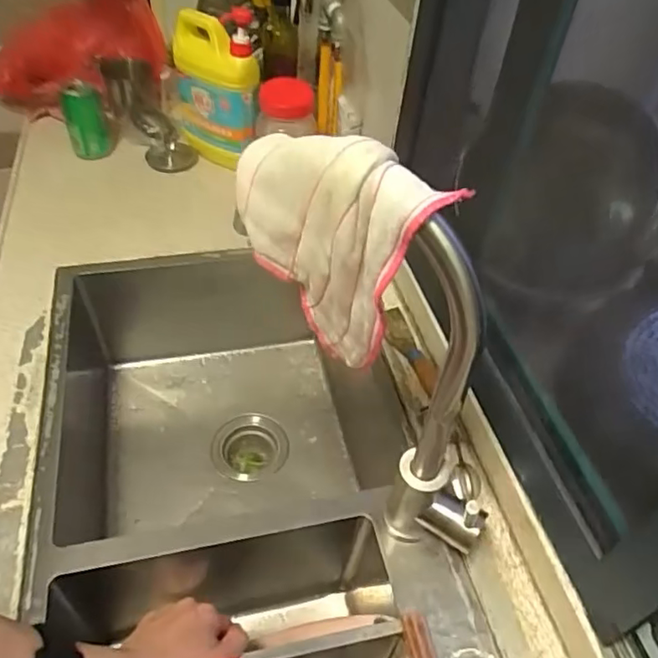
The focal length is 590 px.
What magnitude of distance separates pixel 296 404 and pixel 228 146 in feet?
1.412

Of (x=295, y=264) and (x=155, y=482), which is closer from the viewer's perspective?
(x=295, y=264)

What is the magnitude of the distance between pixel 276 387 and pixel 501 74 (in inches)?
21.28

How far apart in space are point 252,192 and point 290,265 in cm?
6.4

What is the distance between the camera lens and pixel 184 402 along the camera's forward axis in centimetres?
90.5

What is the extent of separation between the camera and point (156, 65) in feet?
3.591

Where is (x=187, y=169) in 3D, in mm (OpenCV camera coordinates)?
(-237, -268, 987)

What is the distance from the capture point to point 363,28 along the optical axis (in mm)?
792

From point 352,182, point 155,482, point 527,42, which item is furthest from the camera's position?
point 155,482

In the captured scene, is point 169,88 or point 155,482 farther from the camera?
point 169,88

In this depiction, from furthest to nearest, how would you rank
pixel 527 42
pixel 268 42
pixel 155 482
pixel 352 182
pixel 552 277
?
pixel 268 42, pixel 155 482, pixel 552 277, pixel 527 42, pixel 352 182

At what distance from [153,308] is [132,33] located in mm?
513

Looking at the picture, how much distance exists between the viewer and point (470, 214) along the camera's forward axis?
0.760 m

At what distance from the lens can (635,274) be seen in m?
0.621

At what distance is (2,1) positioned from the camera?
118.2cm

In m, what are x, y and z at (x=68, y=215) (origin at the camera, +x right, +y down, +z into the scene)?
(-0.401, -0.175, 0.904)

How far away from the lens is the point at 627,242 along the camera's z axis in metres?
0.651

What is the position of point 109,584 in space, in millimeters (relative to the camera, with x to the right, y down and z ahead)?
(-262, 304, 699)

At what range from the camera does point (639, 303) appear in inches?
25.11

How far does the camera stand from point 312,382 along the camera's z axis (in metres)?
0.929

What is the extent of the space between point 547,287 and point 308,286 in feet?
1.173

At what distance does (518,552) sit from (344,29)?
693 millimetres

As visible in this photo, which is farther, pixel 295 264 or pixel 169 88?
pixel 169 88
